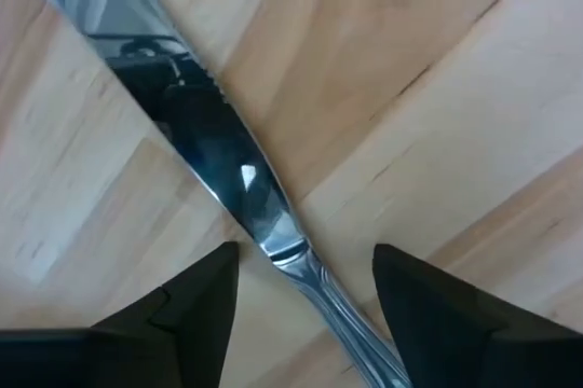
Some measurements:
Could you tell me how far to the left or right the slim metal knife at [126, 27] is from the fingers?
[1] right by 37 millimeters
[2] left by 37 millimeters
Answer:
[2]
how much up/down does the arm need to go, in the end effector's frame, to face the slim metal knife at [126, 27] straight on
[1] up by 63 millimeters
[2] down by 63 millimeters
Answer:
[1]
